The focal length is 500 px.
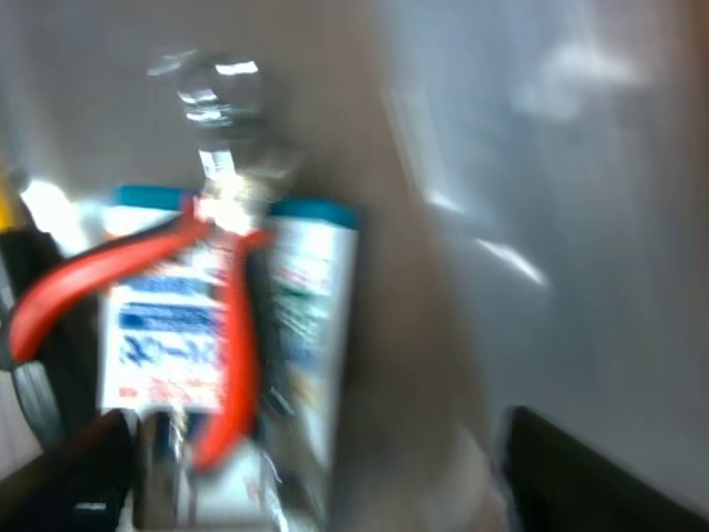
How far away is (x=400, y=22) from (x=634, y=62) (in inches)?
3.70

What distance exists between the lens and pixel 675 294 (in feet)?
0.698

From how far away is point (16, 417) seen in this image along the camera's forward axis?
0.569ft

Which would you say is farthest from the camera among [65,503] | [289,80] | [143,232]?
[289,80]

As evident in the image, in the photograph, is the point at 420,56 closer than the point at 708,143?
Yes

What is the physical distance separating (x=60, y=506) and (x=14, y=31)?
0.170 metres

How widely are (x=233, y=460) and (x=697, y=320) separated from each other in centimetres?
19.2

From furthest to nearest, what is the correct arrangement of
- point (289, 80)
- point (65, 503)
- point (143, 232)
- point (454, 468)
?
point (454, 468) → point (289, 80) → point (143, 232) → point (65, 503)

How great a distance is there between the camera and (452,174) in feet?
0.636

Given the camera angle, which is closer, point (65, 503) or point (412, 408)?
point (65, 503)

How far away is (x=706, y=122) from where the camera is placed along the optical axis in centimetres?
21.0

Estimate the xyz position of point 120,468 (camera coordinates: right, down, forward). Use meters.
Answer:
(-0.044, 0.039, 0.091)

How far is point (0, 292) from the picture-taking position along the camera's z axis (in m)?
0.153

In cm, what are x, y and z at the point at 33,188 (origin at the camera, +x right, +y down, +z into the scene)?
(-11.6, -2.8, 16.9)

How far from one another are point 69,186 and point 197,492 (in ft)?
0.382

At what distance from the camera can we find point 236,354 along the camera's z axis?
0.152 meters

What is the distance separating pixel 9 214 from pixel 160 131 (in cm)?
5.8

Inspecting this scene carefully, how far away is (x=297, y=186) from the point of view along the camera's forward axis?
0.606 feet

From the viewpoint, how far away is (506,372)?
0.667 feet

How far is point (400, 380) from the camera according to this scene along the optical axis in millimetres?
196

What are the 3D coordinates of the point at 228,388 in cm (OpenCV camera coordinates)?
(-4.0, 3.8, 15.3)

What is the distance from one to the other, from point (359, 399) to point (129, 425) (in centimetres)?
8.4
